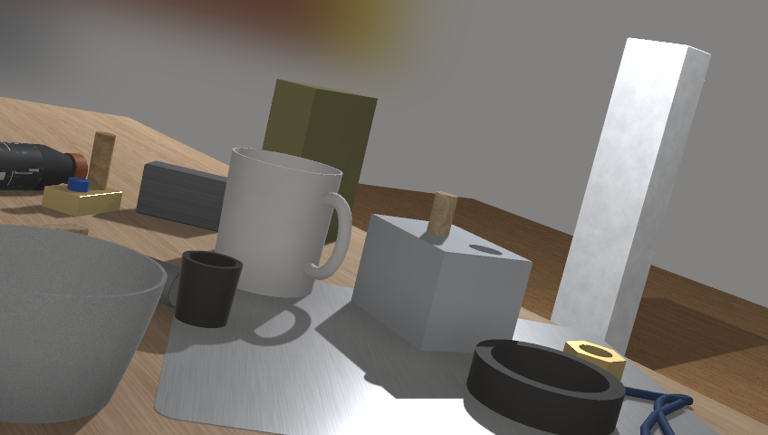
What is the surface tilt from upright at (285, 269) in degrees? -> 2 deg
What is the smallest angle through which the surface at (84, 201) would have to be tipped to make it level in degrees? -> 89 deg
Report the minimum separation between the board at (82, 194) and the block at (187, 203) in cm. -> 1.5 cm
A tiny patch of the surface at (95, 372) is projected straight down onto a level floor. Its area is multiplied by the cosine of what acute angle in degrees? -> 75 deg
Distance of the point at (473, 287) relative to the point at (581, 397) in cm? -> 13.0 cm
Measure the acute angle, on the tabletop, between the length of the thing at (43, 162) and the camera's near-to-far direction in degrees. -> 30 deg
